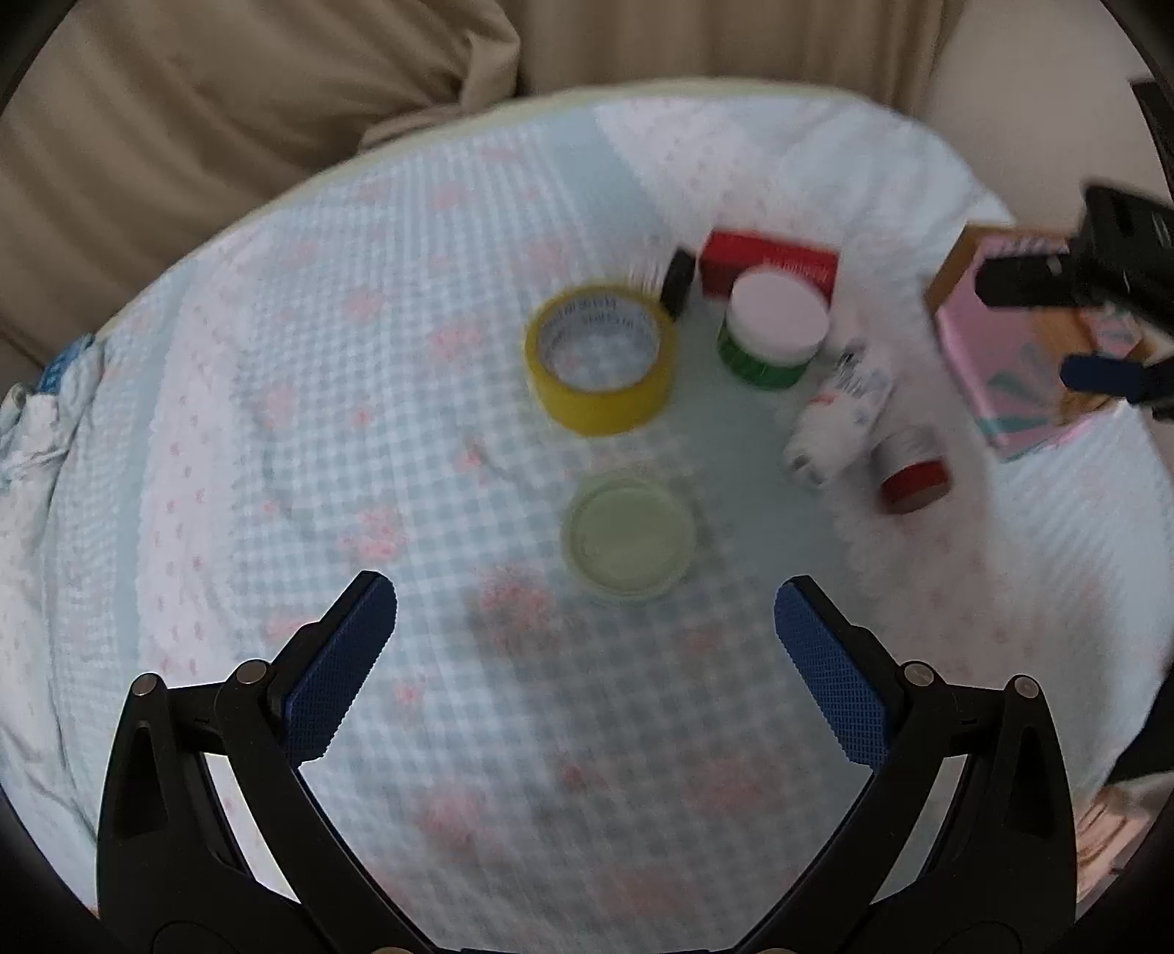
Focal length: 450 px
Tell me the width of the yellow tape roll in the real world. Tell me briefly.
Close to 3.5 in.
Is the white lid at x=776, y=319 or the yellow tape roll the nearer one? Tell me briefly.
Pretty sure it's the white lid.
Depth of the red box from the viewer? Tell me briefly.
Close to 11.6 in.
